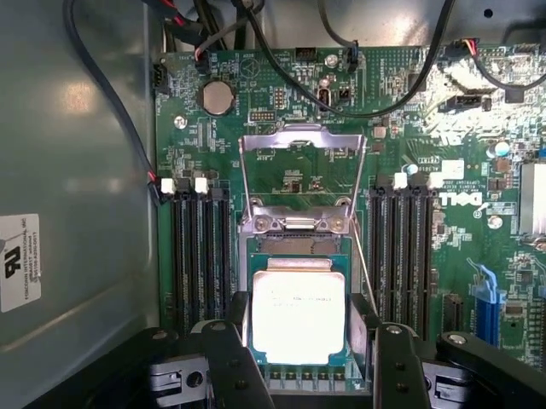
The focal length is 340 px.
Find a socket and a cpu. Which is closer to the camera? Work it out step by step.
Socket: at (299, 244), depth ≈ 20.7 cm
Cpu: at (299, 313), depth ≈ 14.1 cm
Comparison: 14.1 < 20.7
Closer to the camera: cpu
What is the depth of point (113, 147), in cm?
16.8
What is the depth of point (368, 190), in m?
0.209
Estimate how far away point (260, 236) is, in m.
0.210
